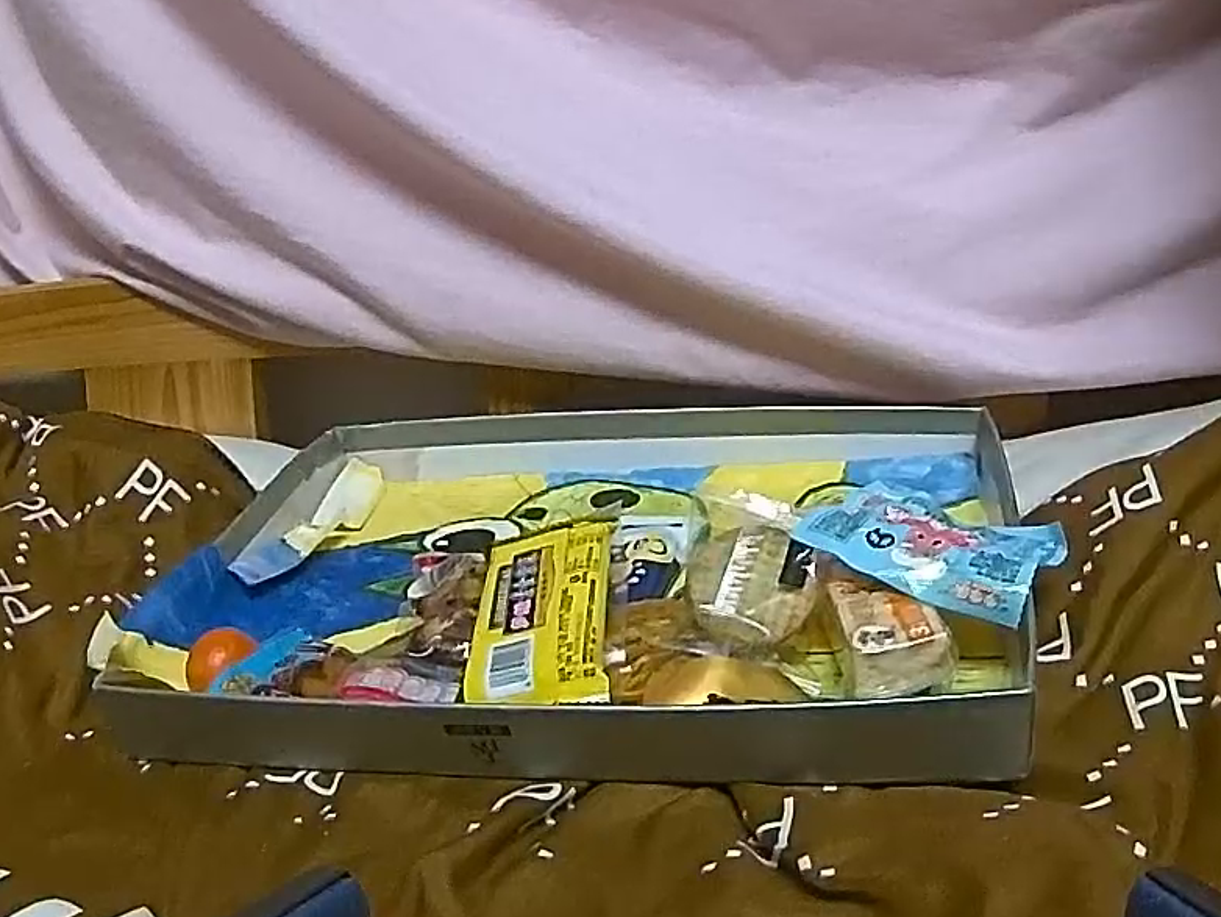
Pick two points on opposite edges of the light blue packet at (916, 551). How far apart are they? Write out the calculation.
True size ~ 8.9 cm
Edges: (797, 525), (1032, 577)
Size in the image = sqrt((1032 - 797)**2 + (577 - 525)**2) = 241 px
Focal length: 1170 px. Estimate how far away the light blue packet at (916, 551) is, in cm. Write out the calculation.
Depth = focal length * true size / size in the image = 1170 * 8.9 / 241 = 43.2 cm
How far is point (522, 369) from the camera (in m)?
0.617
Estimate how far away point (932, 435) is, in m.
0.575
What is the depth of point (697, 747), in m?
0.378
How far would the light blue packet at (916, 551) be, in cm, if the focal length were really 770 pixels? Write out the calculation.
Depth = focal length * true size / size in the image = 770 * 8.9 / 241 = 28.4 cm
